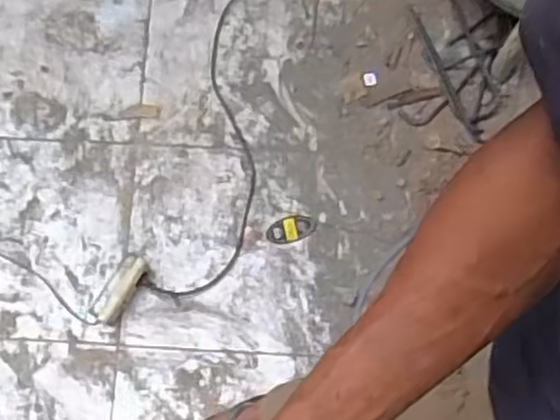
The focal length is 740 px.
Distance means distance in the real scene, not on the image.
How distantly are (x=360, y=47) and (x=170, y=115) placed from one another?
40.3 cm

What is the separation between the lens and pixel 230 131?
1.472 metres

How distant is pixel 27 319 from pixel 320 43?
0.791m

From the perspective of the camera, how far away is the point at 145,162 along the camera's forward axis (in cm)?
144.0

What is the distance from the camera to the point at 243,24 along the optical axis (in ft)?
5.055

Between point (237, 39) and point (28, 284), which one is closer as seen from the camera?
point (28, 284)

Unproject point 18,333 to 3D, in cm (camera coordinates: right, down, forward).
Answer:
(-48.7, 22.8, 132.6)

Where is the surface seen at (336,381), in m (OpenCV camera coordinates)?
(0.035, 0.108, 0.454)

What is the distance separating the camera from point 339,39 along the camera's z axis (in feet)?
5.012

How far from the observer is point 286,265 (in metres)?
1.386

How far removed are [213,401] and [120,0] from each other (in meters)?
0.838

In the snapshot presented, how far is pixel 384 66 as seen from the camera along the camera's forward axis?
151.6 centimetres

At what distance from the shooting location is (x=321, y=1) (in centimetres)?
156.5

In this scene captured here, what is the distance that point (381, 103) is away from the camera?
4.901 ft

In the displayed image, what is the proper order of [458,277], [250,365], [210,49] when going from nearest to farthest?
[458,277] < [250,365] < [210,49]

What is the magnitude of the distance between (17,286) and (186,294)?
31.9cm

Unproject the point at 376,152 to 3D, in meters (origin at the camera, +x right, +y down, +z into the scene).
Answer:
(0.185, -0.108, 1.462)

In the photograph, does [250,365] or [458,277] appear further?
[250,365]

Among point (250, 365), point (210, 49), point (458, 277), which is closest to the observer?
point (458, 277)

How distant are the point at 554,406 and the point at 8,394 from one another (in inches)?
40.91

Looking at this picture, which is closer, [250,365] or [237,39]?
[250,365]

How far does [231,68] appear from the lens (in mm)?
1509

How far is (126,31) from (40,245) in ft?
1.547
